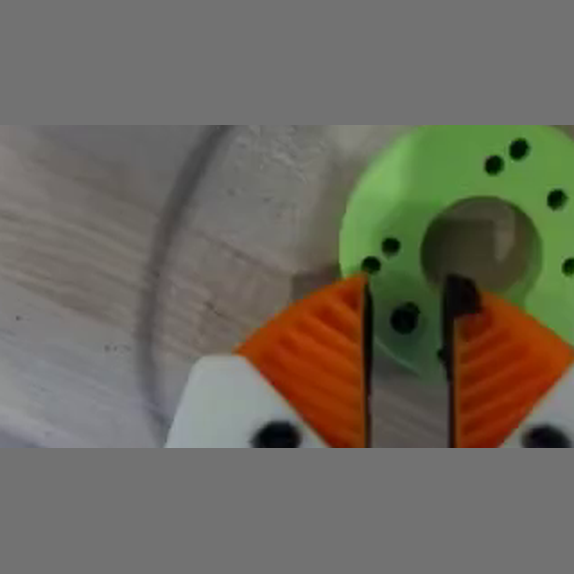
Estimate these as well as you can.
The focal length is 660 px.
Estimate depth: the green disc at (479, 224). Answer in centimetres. ~20.7 centimeters.
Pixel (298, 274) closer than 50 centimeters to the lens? Yes.
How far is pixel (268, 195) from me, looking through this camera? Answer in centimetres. ~22.3 centimeters.
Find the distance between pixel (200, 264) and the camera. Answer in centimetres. ~23.4 centimeters.
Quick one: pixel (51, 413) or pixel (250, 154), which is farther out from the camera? Pixel (51, 413).
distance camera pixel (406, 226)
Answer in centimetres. ~19.7 centimeters.
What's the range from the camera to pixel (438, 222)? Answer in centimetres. ~21.0 centimeters.
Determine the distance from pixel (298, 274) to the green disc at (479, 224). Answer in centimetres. ~6.4 centimeters.
